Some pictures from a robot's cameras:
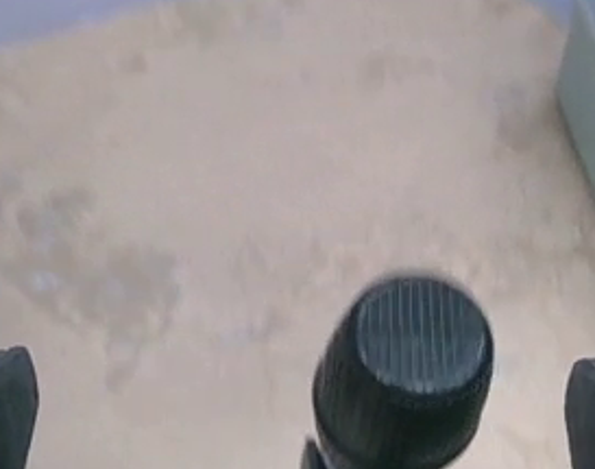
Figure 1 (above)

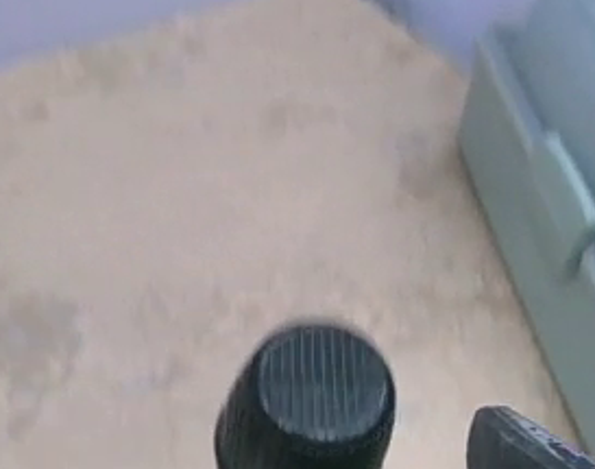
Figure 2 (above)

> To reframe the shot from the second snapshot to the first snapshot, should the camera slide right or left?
Left.
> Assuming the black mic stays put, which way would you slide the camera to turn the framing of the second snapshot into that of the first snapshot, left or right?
Left.
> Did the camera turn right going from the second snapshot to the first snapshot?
No.
